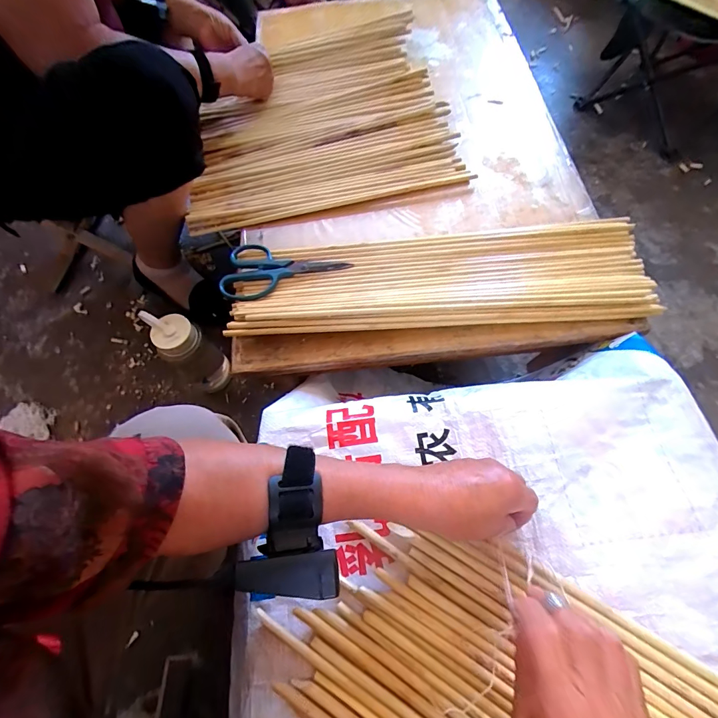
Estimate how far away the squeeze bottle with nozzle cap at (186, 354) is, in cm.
71.4
